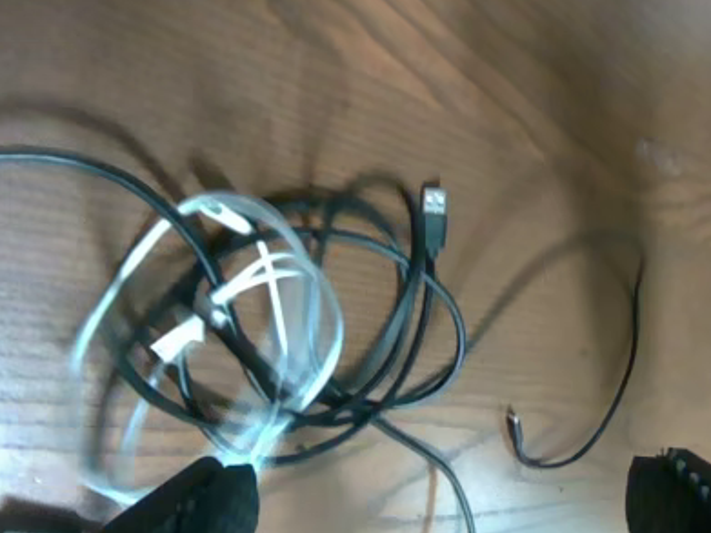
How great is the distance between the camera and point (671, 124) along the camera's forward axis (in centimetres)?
44.0

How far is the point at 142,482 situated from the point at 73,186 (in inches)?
4.83

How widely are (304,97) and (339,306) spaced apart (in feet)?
0.324

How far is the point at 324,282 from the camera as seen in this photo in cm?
27.8

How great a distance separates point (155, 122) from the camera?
8.44 inches

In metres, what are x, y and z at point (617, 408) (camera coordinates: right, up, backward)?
(0.240, -0.131, -0.516)

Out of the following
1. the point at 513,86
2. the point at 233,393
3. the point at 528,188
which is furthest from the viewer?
the point at 528,188

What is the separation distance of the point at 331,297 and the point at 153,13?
0.452 feet

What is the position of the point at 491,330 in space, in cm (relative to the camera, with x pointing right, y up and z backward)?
(8.7, -4.0, -36.7)

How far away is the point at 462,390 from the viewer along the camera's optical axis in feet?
1.200

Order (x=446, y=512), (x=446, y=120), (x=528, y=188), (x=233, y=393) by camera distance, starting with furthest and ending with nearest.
(x=446, y=512)
(x=528, y=188)
(x=446, y=120)
(x=233, y=393)

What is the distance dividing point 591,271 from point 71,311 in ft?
1.127

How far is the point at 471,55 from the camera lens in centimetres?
29.5

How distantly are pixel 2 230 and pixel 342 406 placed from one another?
171 mm

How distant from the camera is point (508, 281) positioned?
36.4 centimetres

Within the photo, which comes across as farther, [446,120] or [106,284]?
[446,120]

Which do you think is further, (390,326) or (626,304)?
(626,304)

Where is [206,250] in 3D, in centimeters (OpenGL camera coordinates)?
(-5.7, 0.6, -23.8)

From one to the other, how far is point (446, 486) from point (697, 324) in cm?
37.6

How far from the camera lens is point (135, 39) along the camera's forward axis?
0.668 feet

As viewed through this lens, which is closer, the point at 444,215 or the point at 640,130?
the point at 444,215

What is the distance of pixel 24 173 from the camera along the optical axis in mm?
196

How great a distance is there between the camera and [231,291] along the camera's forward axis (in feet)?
0.822
